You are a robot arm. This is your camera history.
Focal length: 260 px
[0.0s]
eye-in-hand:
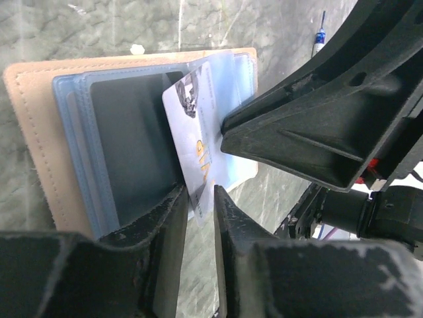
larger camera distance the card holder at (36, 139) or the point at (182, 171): point at (182, 171)
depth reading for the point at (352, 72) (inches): 5
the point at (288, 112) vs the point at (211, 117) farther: point at (211, 117)
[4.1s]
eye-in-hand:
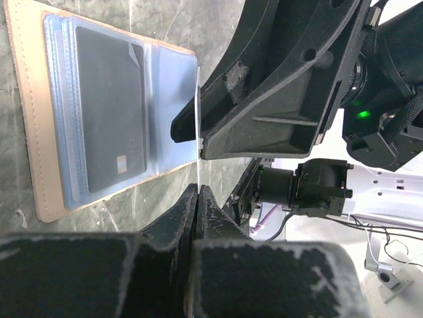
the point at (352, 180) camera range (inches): 15
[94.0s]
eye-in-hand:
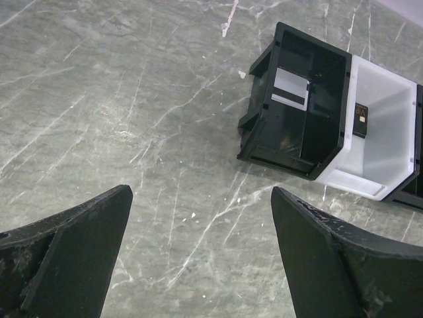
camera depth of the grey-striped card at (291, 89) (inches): 16
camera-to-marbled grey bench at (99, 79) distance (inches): 13
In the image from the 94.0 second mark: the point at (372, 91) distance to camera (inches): 16
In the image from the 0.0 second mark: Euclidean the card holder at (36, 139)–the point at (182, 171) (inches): 3
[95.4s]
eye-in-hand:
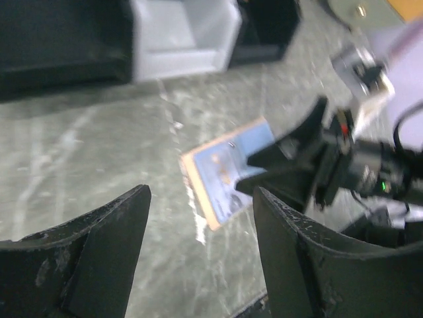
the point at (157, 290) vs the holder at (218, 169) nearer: point at (157, 290)
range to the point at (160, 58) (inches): 10
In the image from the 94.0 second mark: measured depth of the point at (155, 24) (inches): 15
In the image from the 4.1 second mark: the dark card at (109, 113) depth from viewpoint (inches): 6
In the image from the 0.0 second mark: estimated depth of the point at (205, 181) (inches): 6
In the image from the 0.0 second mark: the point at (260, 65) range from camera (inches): 8
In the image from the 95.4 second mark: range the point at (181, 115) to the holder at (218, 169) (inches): 3
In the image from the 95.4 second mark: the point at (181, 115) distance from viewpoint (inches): 13
